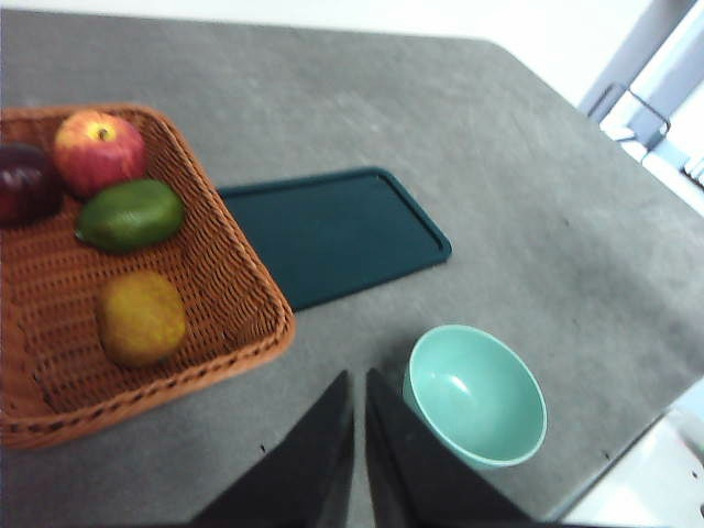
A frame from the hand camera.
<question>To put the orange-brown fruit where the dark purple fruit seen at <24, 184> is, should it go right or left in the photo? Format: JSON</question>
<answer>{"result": "left"}</answer>
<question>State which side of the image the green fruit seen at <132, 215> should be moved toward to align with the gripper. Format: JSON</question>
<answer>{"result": "right"}</answer>
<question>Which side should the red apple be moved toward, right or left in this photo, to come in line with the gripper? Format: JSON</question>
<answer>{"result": "right"}</answer>
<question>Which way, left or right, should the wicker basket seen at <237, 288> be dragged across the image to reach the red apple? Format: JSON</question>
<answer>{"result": "left"}</answer>
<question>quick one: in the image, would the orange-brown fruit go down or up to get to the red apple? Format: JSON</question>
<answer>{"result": "up"}</answer>
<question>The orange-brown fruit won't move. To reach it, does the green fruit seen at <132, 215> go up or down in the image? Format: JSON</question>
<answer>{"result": "down"}</answer>
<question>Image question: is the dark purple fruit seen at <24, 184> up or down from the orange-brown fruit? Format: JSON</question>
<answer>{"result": "up"}</answer>
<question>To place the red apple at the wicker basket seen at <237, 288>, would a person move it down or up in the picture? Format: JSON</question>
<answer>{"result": "down"}</answer>
